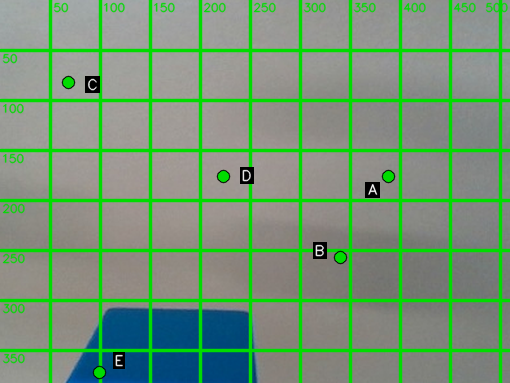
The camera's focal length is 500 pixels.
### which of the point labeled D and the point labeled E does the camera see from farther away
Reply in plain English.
The point labeled D, I'd say.

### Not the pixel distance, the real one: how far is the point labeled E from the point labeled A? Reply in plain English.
The distance is about 24.8 cm.

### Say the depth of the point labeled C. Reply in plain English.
I'd estimate 31.4 cm.

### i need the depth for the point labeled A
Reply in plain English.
Around 33.3 cm.

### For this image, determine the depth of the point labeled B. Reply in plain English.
Its depth is about 35.0 cm.

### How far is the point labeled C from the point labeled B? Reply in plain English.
Roughly 21.4 cm.

